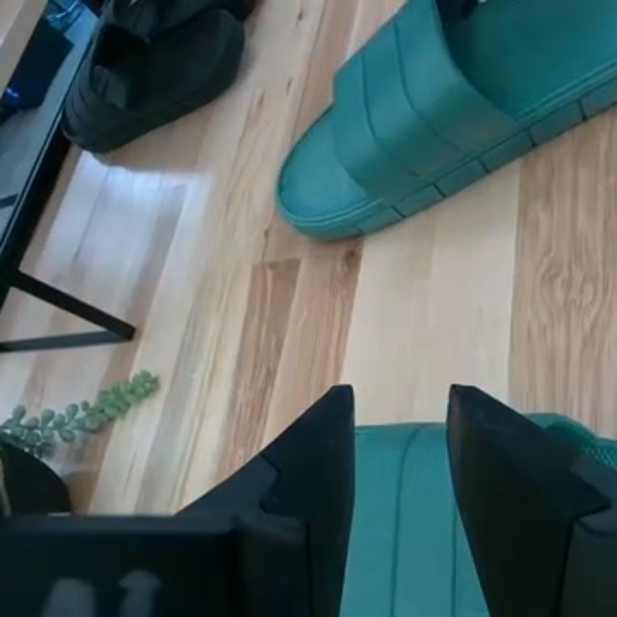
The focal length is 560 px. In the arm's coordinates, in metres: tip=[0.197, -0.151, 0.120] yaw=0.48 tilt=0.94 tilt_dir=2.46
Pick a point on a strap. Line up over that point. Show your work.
Strap: at (415, 120)
Where the gripper would land: (549, 507)
Gap right in the picture ≈ -0.023 m
Gap up in the picture ≈ 0.166 m
Picture right, in the arm's axes = (cos(yaw), sin(yaw)) = (cos(0.48), sin(0.48)) = (0.887, 0.462)
Picture up, in the arm's axes = (-sin(yaw), cos(yaw)) = (-0.462, 0.887)
Move = gap right · picture right + gap up · picture up = -0.023 · (0.887, 0.462) + 0.166 · (-0.462, 0.887) = (-0.097, 0.137) m
Target = tip + move = (0.197, -0.151) + (-0.097, 0.137) = (0.100, -0.014) m
Distance to move = √((-0.097)² + 0.137²) = 0.168 m
Already lined up (within 0.02 m)? 0.168 ≥ 0.02, so no
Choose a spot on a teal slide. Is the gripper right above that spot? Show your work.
Teal slide: at (389, 161)
Where the gripper would land: (549, 507)
Gap right in the picture ≈ -0.043 m
Gap up in the picture ≈ 0.161 m
Picture right, in the arm's axes = (cos(yaw), sin(yaw)) = (cos(0.48), sin(0.48)) = (0.887, 0.462)
Picture up, in the arm's axes = (-sin(yaw), cos(yaw)) = (-0.462, 0.887)
Move = gap right · picture right + gap up · picture up = -0.043 · (0.887, 0.462) + 0.161 · (-0.462, 0.887) = (-0.113, 0.123) m
Target = tip + move = (0.197, -0.151) + (-0.113, 0.123) = (0.084, -0.028) m
Distance to move = √((-0.113)² + 0.123²) = 0.167 m
Lined up (within 0.02 m)? 0.167 ≥ 0.02, so no
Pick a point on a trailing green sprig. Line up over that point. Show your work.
Trailing green sprig: at (35, 431)
Where the gripper would land: (549, 507)
Gap right in the picture ≈ -0.315 m
Gap up in the picture ≈ 0.068 m
Picture right, in the arm's axes = (cos(yaw), sin(yaw)) = (cos(0.48), sin(0.48)) = (0.887, 0.462)
Picture up, in the arm's axes = (-sin(yaw), cos(yaw)) = (-0.462, 0.887)
Move = gap right · picture right + gap up · picture up = -0.315 · (0.887, 0.462) + 0.068 · (-0.462, 0.887) = (-0.311, -0.085) m
Target = tip + move = (0.197, -0.151) + (-0.311, -0.085) = (-0.114, -0.236) m
Distance to move = √((-0.311)² + (-0.085)²) = 0.322 m
Already lined up (within 0.02 m)? 0.322 ≥ 0.02, so no
